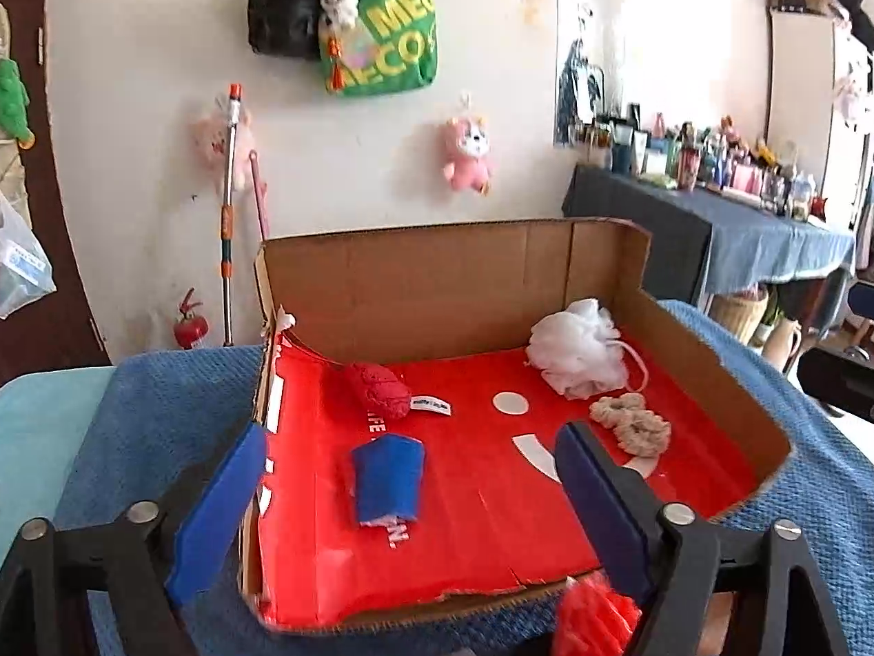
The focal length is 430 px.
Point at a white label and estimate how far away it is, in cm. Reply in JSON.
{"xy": [424, 404], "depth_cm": 34.3}
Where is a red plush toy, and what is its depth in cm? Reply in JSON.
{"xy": [386, 398], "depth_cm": 32.9}
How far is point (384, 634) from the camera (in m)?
0.186
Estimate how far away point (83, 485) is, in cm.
25.4
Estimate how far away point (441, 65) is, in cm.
114.1
